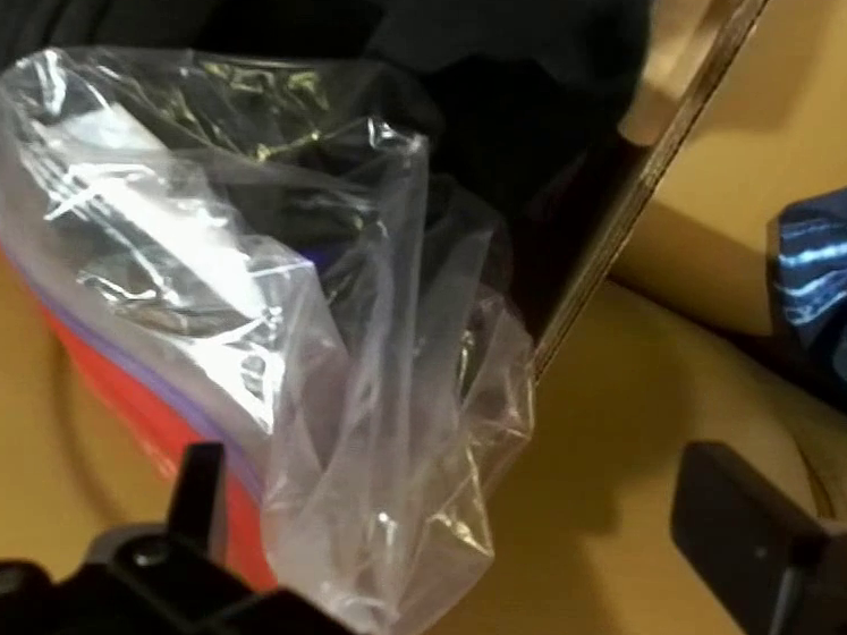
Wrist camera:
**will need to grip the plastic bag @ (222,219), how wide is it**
12.2 centimetres

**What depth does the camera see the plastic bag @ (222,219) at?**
26.5 centimetres

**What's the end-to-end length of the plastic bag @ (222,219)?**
19.2 centimetres

